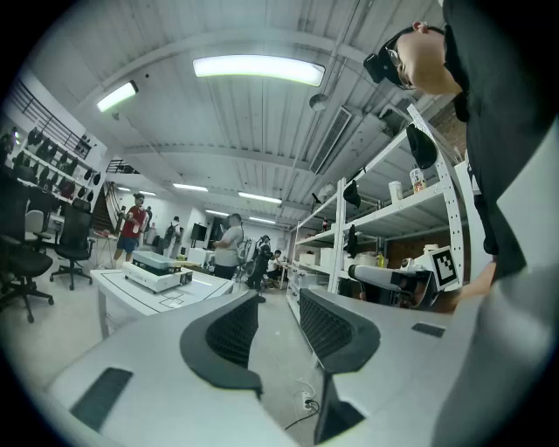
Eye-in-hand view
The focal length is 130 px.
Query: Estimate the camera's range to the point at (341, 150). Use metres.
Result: about 1.64 meters
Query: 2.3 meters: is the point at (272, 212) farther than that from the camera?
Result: yes
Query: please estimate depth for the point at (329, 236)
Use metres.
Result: about 1.58 meters
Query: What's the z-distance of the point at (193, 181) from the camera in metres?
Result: about 3.84 meters
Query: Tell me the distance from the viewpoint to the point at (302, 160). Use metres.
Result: about 2.40 meters
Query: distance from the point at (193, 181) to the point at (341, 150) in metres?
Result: about 4.38 meters
